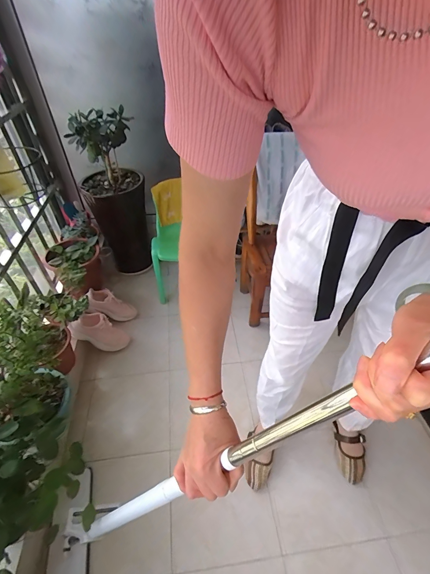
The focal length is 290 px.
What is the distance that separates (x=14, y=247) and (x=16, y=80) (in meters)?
0.750

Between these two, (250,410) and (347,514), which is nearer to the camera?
(347,514)

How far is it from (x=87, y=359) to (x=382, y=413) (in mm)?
1167

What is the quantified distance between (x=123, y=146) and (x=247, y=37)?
4.085ft

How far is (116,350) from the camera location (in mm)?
1238

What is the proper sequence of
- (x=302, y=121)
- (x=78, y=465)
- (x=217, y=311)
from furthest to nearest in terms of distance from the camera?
(x=78, y=465), (x=217, y=311), (x=302, y=121)

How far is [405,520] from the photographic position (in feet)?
2.725

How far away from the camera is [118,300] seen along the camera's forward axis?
4.335ft

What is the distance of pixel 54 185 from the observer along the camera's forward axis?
51.63 inches

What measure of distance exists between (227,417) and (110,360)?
0.945 m

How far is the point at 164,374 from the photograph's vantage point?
3.892 feet

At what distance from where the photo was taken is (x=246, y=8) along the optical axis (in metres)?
0.165

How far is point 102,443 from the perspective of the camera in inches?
39.52

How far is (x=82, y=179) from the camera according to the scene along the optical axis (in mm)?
1352

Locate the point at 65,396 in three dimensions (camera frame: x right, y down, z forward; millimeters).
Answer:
(-441, 324, 856)

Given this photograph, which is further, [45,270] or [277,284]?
[45,270]

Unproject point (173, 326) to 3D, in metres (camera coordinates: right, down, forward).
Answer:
(-0.189, 0.179, 1.314)

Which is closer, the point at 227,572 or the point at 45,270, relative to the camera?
the point at 227,572

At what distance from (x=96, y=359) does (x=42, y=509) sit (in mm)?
638

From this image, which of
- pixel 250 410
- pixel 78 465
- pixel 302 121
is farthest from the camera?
pixel 250 410

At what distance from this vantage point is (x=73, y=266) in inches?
43.11

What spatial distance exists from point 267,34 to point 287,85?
3.6 cm

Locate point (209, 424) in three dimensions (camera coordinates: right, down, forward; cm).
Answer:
(-0.7, 18.3, 38.4)
